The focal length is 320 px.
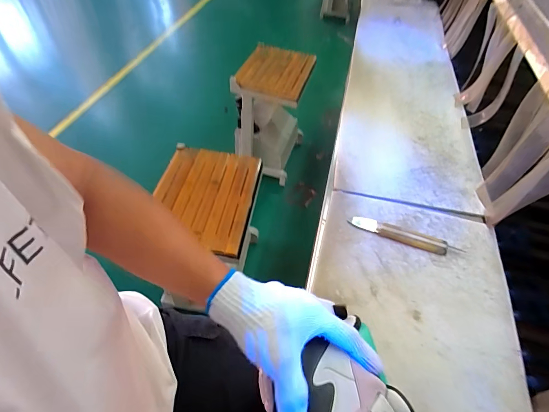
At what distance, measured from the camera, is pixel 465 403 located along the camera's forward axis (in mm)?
401

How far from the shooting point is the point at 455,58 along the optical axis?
3.367 ft

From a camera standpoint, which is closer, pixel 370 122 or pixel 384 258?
pixel 384 258

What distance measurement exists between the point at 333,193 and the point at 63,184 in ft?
1.497

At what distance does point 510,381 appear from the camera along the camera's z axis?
1.370 ft

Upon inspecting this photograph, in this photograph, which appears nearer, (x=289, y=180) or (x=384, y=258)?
(x=384, y=258)

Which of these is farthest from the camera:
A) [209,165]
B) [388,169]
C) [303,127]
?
[303,127]

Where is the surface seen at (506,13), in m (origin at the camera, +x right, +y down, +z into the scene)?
(0.517, -0.429, 0.707)

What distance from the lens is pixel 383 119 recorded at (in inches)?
31.75

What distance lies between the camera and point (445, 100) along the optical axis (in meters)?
0.868

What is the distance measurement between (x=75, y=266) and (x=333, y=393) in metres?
0.282

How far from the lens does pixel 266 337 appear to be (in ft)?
0.987

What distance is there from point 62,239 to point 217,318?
165 mm

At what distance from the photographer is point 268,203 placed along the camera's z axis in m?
1.579

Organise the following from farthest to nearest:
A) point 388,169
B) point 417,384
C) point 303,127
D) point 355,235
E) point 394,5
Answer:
point 303,127 > point 394,5 > point 388,169 > point 355,235 > point 417,384

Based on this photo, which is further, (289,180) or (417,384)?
(289,180)

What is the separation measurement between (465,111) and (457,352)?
0.630m

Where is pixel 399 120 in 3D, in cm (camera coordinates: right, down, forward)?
(31.4, -21.7, 80.1)

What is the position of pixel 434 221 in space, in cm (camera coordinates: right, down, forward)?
(29.3, 2.9, 58.2)

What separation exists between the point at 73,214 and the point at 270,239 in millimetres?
1187

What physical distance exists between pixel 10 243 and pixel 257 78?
1.385m

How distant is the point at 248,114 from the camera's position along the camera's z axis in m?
1.425

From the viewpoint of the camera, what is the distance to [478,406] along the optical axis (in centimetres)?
40.0
